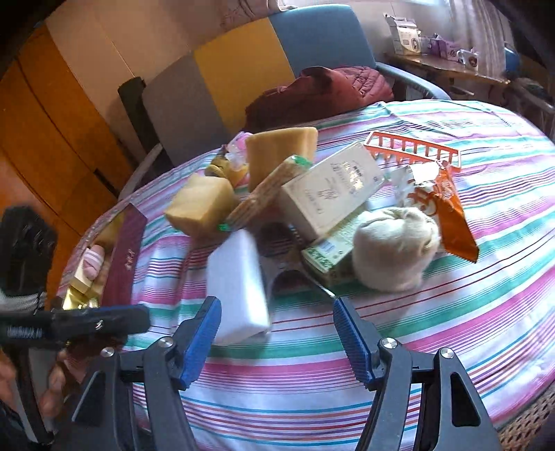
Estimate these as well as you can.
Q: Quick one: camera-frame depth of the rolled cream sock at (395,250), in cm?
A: approximately 12.8 centimetres
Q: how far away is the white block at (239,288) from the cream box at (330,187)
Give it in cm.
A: approximately 12.0 centimetres
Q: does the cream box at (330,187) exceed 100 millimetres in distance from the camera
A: yep
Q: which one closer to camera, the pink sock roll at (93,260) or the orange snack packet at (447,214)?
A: the orange snack packet
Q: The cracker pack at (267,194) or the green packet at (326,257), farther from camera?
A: the cracker pack
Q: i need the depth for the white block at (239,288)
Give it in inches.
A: approximately 6.9 inches
